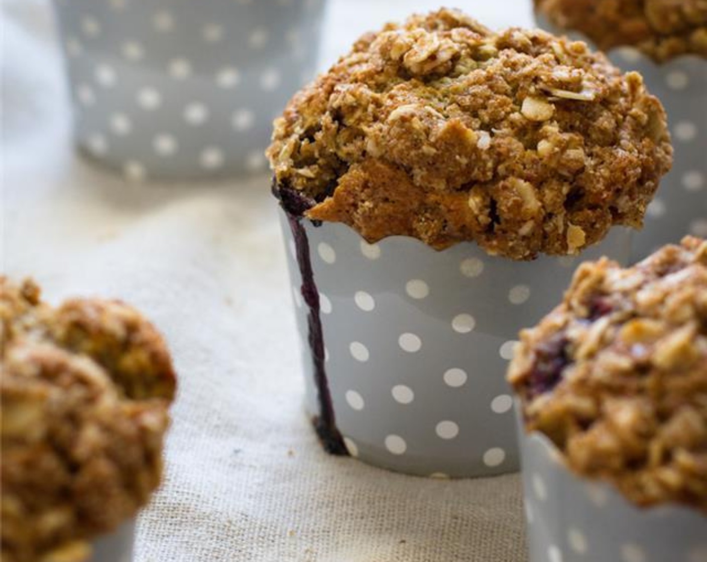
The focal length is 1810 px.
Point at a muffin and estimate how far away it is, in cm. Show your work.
Pixel: (447, 221)
Opposite edges: (352, 447), (532, 30)
Span in pixels = sqrt((532 - 352)**2 + (447 - 30)**2) = 454 px
True span ~ 8.2 cm
Distance from the camera = focal length * true span / span in pixels = 1810 * 8.2 / 454 = 32.7 cm
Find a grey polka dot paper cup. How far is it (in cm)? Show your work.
Pixel: (416, 342)
Opposite edges: (297, 317), (506, 366)
Span in pixels = sqrt((506 - 297)**2 + (366 - 317)**2) = 215 px
True span ~ 4.0 cm
Distance from the camera = focal length * true span / span in pixels = 1810 * 4.0 / 215 = 33.7 cm
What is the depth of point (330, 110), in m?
0.33
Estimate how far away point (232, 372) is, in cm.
38.5
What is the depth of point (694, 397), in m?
0.27
